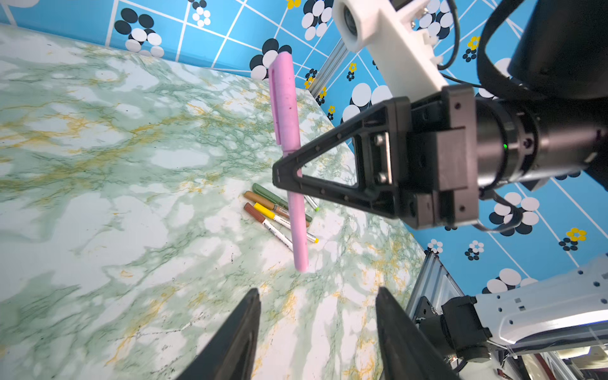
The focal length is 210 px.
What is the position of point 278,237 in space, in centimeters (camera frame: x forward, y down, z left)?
(37.6, 10.1, 6.9)

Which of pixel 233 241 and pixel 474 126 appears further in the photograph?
pixel 233 241

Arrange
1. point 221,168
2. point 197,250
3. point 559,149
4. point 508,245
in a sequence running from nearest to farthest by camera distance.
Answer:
point 559,149, point 197,250, point 221,168, point 508,245

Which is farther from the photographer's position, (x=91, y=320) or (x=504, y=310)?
(x=504, y=310)

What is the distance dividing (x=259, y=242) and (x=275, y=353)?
5.63 inches

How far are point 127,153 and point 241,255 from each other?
21.5 cm

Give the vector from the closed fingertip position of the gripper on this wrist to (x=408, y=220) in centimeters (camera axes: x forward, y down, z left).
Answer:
(2.2, -2.8, -5.1)

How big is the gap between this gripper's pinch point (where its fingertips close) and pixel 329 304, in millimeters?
319

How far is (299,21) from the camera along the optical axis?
627mm

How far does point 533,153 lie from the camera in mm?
124

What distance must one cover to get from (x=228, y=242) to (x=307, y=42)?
25.04 inches

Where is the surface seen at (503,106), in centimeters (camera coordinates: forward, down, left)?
(13.0, -3.9, -11.3)

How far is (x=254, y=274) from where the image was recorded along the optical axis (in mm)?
321

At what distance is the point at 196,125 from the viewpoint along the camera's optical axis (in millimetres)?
410

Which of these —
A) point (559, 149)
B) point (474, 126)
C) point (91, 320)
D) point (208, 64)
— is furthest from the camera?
point (208, 64)

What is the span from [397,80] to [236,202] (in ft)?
1.037

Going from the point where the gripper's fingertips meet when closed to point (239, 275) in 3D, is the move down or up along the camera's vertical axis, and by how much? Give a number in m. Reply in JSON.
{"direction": "down", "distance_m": 0.084}

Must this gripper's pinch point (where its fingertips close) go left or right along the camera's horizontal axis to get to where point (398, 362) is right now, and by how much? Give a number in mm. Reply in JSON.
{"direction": "right", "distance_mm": 29}

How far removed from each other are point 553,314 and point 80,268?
57.6 cm

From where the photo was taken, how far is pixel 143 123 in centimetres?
34.7

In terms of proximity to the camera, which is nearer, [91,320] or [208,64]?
[91,320]

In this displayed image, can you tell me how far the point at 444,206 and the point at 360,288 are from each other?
384 mm

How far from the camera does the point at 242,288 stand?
0.301 meters

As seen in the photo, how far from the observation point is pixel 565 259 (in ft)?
1.776

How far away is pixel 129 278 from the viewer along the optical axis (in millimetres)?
236

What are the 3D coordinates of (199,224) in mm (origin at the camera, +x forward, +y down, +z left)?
(314, 66, 173)

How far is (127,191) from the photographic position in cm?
28.0
